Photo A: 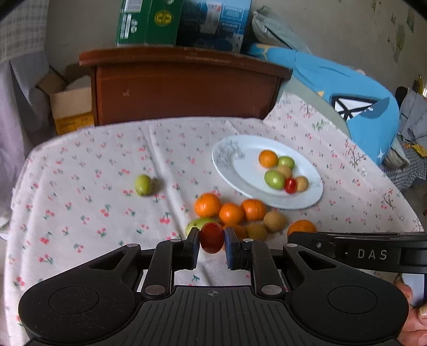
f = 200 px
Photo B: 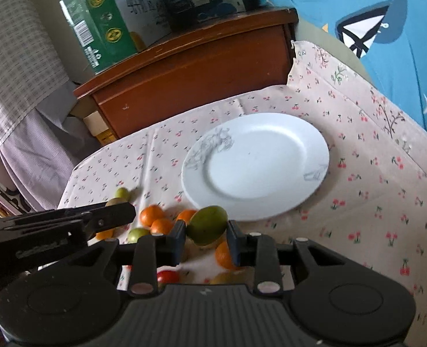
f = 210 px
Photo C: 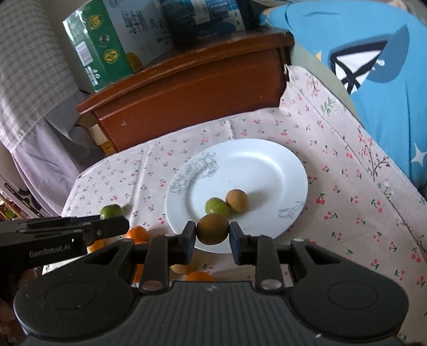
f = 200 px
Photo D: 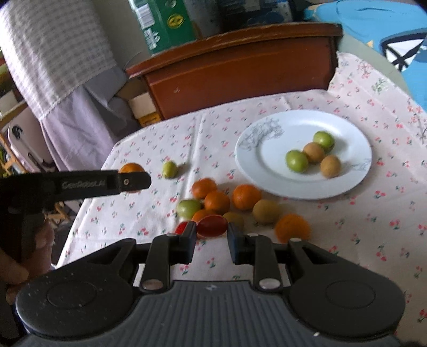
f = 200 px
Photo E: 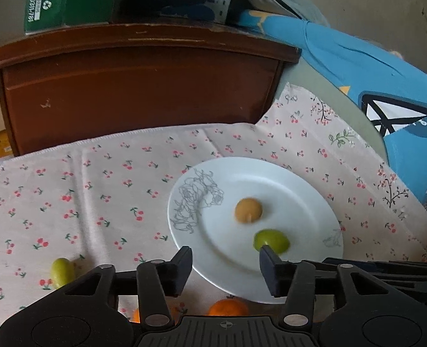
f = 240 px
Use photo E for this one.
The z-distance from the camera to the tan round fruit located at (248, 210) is 25 cm.
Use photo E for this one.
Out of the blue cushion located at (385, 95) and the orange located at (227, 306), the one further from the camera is the blue cushion.
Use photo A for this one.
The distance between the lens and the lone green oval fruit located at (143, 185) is 25 cm.
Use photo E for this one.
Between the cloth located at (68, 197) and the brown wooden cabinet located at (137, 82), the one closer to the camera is the cloth.
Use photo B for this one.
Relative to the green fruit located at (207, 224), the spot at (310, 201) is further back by 9 cm.
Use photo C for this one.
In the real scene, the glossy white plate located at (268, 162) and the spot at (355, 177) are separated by 14 cm, point to point.
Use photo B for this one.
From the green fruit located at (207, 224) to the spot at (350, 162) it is 22 cm.
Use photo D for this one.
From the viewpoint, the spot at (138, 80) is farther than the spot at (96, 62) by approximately 25 cm.
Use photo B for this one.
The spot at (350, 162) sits 24 cm from the camera.
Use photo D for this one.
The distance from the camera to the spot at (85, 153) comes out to 60 cm.
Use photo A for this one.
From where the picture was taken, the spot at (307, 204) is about 28 cm away.
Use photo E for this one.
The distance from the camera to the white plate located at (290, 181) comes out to 32 cm.
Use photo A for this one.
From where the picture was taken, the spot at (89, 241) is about 19 cm away.
